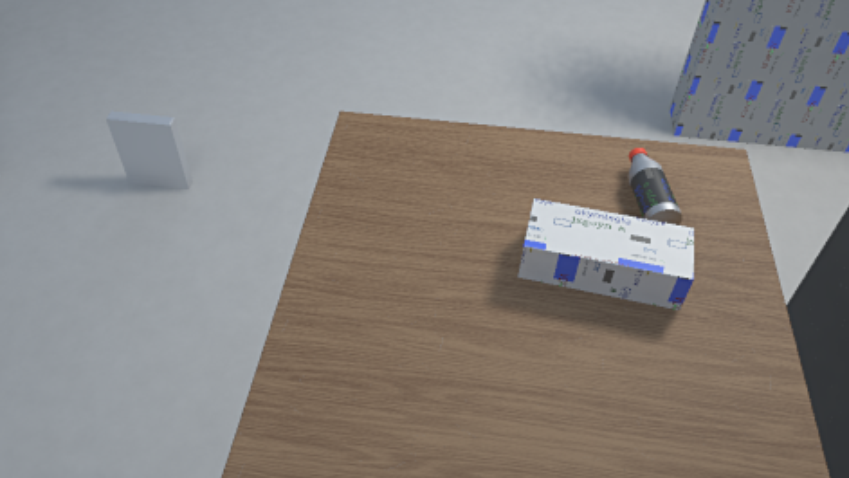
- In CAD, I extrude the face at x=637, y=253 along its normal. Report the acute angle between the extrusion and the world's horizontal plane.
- 90°
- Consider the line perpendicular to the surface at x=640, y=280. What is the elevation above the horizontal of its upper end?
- 0°
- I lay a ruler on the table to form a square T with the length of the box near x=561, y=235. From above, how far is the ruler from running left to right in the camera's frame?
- 78°
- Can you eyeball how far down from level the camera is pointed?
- 47°
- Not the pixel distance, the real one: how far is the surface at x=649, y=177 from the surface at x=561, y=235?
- 22 centimeters
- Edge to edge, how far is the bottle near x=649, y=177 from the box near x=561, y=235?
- 4 centimeters
